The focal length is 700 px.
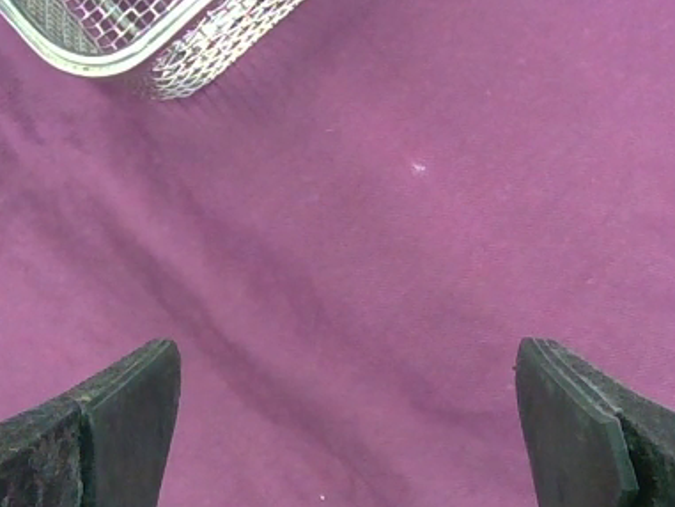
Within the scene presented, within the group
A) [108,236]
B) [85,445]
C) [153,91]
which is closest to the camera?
[85,445]

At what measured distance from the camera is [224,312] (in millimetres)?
271

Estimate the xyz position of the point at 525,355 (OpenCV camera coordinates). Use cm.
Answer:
(3.8, 2.1, 13.9)

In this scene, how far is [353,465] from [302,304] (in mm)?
64

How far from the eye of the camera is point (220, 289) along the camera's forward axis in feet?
0.891

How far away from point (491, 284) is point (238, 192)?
0.103 meters

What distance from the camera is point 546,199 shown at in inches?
10.16

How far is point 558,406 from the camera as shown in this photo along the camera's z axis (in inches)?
4.51

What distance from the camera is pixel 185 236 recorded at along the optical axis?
274 mm

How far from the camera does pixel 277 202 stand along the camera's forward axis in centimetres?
27.1

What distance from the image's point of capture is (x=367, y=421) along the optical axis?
26.3 centimetres

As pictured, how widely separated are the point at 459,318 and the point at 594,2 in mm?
129

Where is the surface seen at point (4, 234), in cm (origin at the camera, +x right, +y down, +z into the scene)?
(-13.2, -0.7, 28.4)

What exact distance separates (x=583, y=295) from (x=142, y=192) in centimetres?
17.3

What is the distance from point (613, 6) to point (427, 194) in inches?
3.91

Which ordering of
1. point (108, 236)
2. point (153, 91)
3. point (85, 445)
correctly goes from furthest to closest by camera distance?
1. point (108, 236)
2. point (153, 91)
3. point (85, 445)

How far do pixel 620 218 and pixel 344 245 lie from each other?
104mm

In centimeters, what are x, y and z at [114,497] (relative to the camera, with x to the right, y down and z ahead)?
(-3.5, 3.9, 11.2)

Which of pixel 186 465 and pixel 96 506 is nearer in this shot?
pixel 96 506

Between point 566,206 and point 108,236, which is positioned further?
point 108,236

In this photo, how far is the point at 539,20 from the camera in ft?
0.854

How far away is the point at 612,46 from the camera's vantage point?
0.256 m

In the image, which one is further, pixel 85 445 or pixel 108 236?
pixel 108 236
